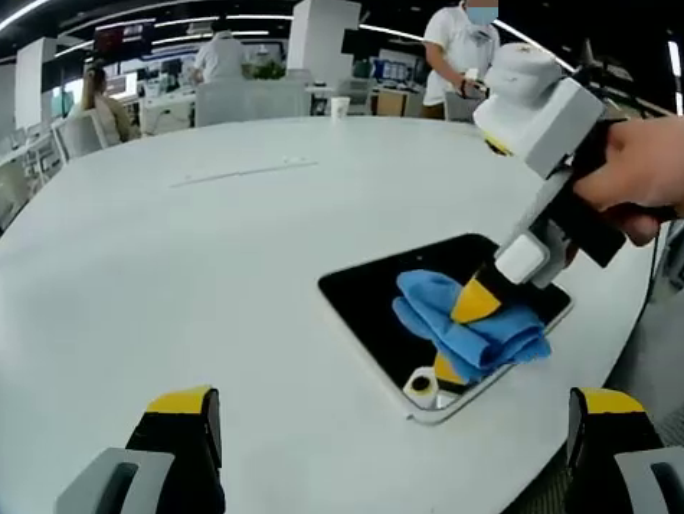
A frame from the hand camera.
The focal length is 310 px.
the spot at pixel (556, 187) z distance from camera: 0.13 m
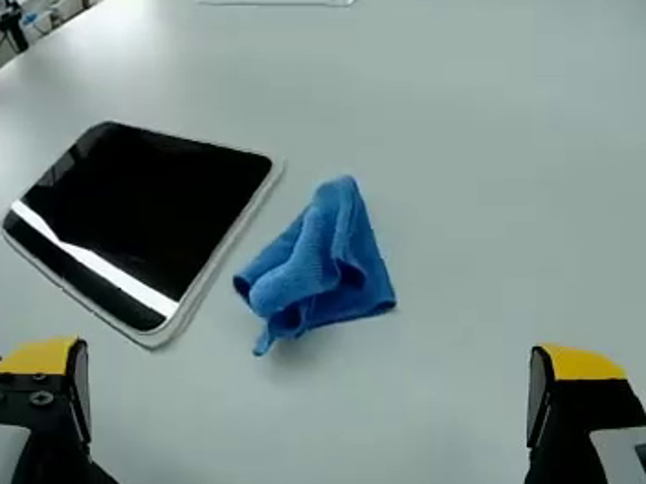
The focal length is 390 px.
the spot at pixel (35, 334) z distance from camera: 0.20 m
